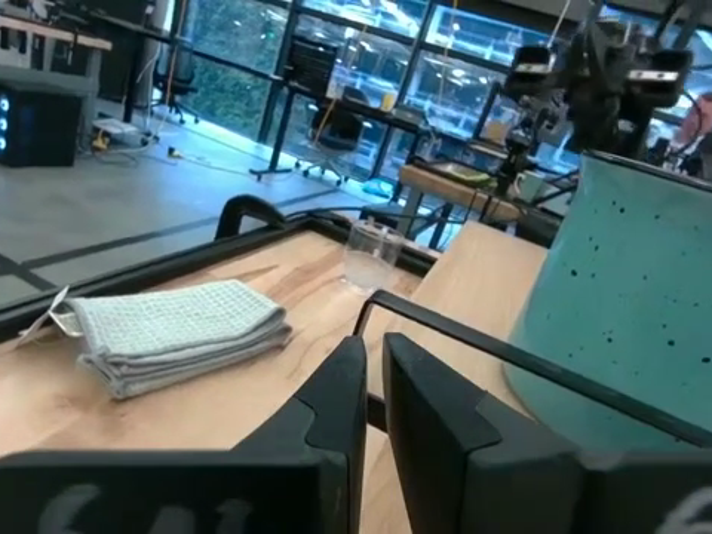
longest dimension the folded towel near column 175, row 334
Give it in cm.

18.1 cm

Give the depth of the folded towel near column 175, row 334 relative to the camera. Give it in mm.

388 mm

